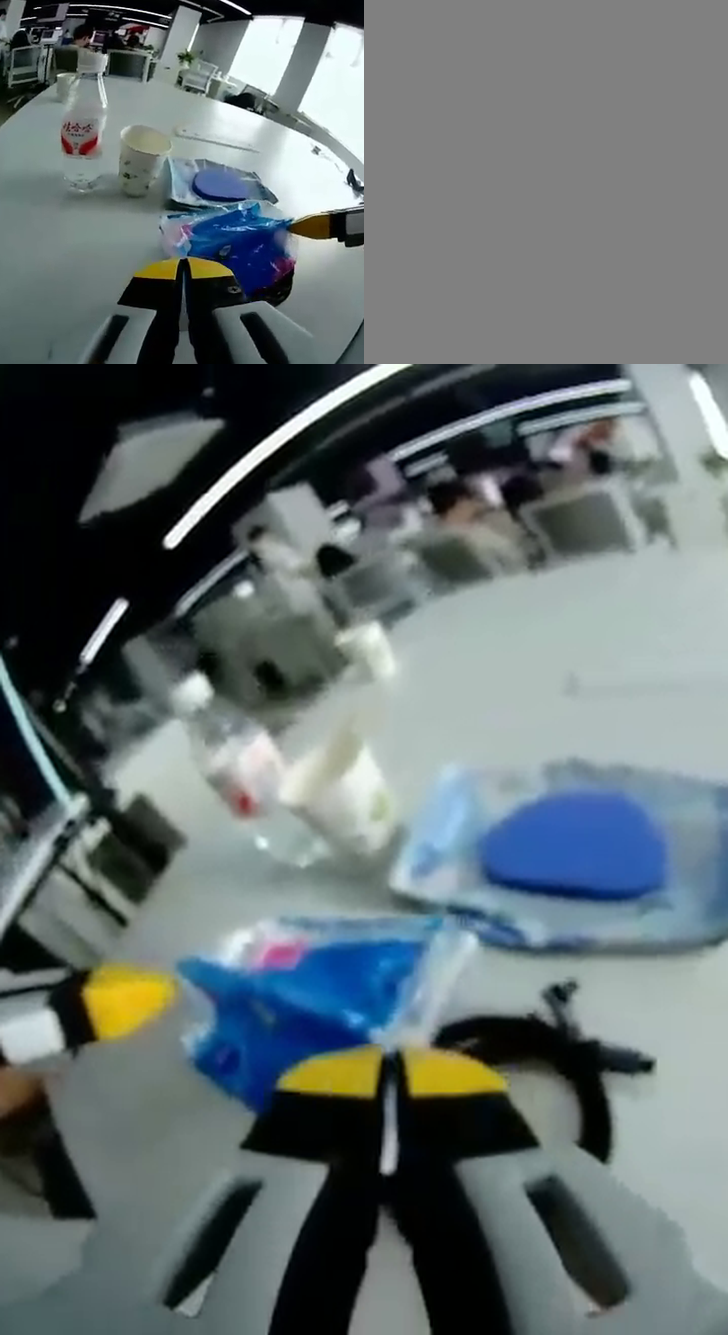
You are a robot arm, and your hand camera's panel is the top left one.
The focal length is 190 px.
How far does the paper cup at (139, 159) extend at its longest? 9.9cm.
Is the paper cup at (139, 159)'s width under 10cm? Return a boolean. True
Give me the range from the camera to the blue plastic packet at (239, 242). 16.2cm.
